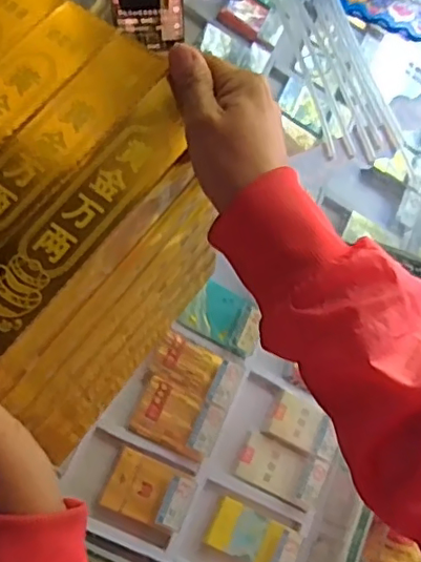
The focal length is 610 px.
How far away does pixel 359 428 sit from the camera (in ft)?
1.042

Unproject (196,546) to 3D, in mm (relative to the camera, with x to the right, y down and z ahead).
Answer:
(-15, 291, 650)

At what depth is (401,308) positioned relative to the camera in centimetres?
31.1

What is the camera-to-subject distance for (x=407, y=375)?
295mm

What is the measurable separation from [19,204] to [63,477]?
1.235 ft

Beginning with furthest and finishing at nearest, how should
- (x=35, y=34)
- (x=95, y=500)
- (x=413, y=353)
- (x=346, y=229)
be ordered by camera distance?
1. (x=346, y=229)
2. (x=95, y=500)
3. (x=35, y=34)
4. (x=413, y=353)

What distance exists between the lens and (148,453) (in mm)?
654

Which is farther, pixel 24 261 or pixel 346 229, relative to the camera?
pixel 346 229

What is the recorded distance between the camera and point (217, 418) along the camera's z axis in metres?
0.681

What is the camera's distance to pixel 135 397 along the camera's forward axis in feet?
2.213

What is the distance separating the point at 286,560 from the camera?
26.08 inches

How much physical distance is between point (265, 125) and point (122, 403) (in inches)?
16.24

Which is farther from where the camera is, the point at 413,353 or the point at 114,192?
the point at 114,192

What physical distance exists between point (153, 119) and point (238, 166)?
0.219ft

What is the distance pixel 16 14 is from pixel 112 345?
0.228 metres

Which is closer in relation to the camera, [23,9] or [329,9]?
[23,9]

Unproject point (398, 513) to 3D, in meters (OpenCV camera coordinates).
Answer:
(0.099, 0.123, 0.314)

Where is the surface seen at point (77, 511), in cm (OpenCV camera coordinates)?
(-6.9, 11.9, 30.6)

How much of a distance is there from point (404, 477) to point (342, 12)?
0.563 metres

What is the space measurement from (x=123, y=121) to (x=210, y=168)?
64 mm

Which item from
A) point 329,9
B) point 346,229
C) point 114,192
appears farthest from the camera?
point 346,229

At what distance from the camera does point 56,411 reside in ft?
1.417

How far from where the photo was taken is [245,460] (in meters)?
0.697
